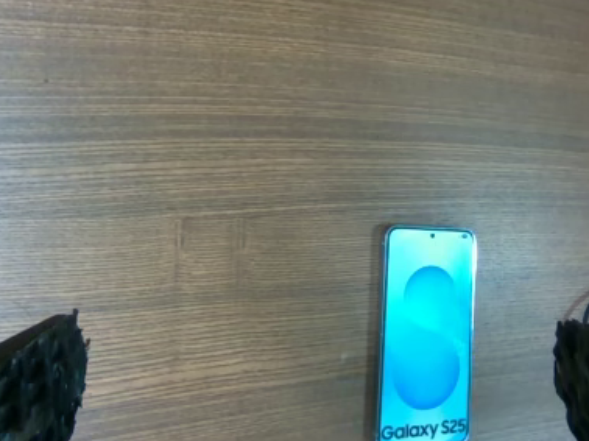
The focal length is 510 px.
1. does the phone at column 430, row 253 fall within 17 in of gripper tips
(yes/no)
yes
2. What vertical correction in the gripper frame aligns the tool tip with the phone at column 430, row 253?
5.2 in down
